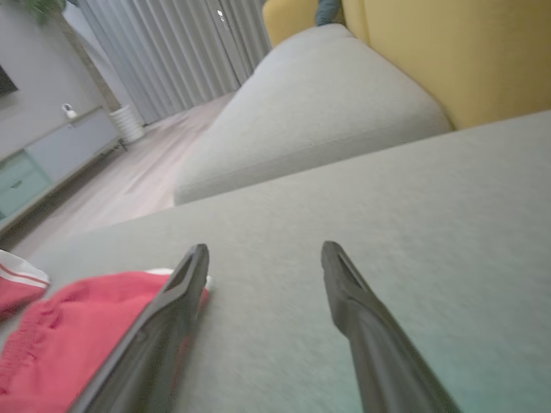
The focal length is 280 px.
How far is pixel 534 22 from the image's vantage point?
341 millimetres

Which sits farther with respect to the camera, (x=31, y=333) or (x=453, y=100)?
(x=453, y=100)

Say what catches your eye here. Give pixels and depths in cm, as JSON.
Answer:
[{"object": "folded garment", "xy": [66, 338], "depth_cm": 16.8}]

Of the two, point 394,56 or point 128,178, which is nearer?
point 394,56

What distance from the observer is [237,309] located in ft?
0.63

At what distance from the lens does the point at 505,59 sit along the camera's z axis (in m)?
0.38

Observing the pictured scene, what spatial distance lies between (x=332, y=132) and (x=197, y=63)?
11.760 ft

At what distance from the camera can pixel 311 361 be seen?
0.14 metres

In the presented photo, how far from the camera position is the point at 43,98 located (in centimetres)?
249.2

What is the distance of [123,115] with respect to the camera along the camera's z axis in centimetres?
318.9

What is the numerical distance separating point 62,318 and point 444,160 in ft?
1.10

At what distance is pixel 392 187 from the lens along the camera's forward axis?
252mm

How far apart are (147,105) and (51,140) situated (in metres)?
1.82

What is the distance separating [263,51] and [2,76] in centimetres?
251.5

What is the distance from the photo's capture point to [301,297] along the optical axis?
7.14 inches

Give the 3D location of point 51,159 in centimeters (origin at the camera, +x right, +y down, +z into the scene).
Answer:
(-179.0, -38.2, 217.9)

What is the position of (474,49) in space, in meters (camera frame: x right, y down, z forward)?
(0.274, -0.216, 0.408)

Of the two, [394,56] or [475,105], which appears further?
[394,56]
